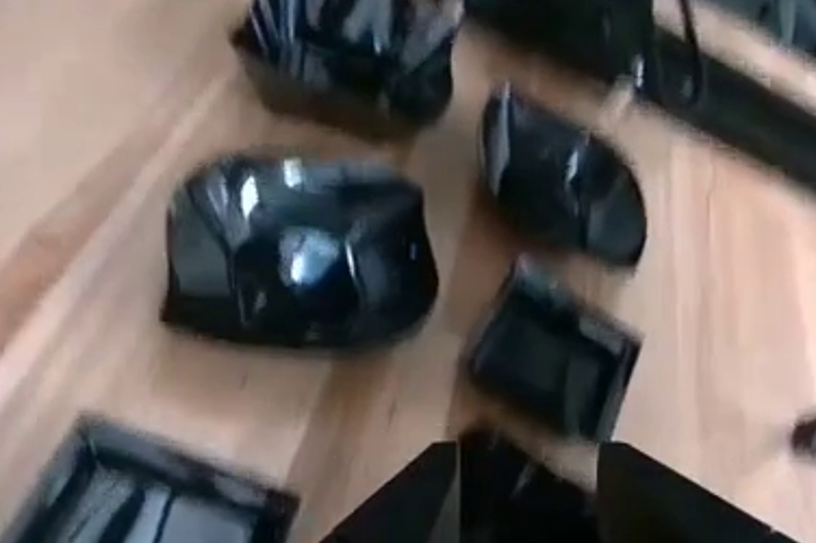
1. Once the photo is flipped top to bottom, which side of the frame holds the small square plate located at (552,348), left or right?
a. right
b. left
a
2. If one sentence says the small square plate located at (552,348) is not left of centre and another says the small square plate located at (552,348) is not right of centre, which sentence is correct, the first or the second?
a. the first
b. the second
a
